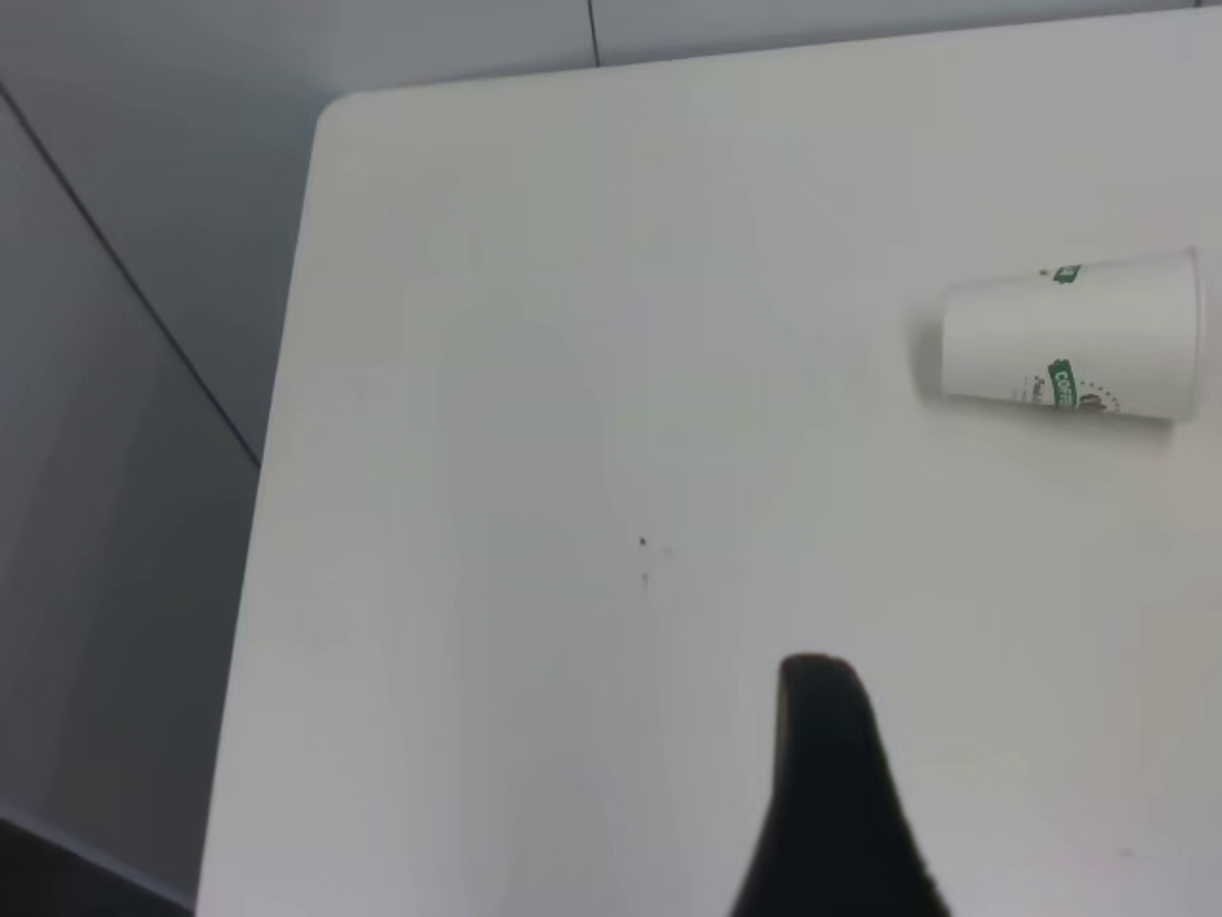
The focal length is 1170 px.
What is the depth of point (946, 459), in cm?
61.8
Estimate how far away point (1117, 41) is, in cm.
76.7
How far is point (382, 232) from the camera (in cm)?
75.2
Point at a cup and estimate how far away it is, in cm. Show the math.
Pixel: (1100, 339)
Endpoints: (1066, 407), (1079, 267)
Apparent size = √((1079 - 1066)² + (407 - 267)²) = 141 px
True size ≈ 7.0 cm
Distance = focal length × true size / apparent size = 1170 × 7.0 / 141 = 58.1 cm
